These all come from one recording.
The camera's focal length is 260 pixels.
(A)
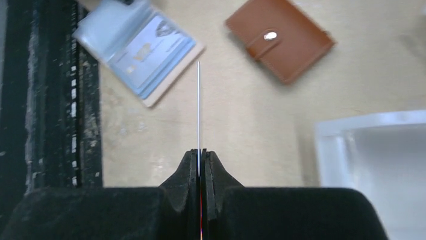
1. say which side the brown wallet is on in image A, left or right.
right
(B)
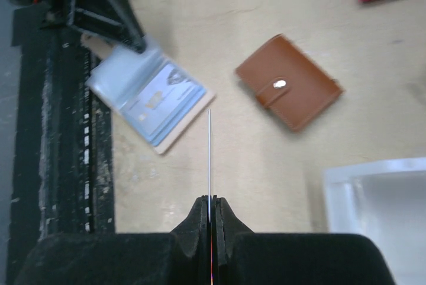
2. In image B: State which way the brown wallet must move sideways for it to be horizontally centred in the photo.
left
